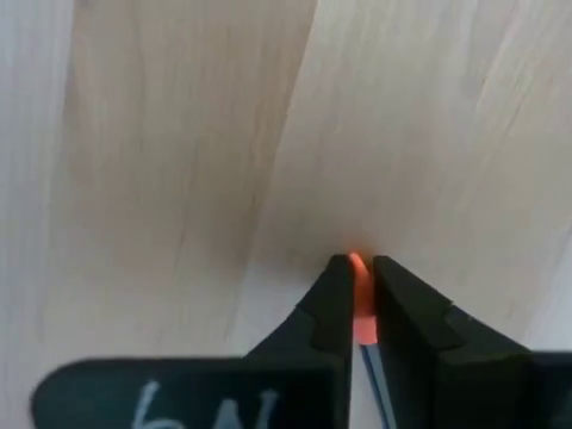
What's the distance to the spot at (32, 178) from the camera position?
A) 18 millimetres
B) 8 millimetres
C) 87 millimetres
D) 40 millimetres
C) 87 millimetres

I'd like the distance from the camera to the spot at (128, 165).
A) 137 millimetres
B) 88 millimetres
B) 88 millimetres

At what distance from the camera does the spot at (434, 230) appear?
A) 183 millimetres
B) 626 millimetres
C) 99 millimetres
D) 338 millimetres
C) 99 millimetres

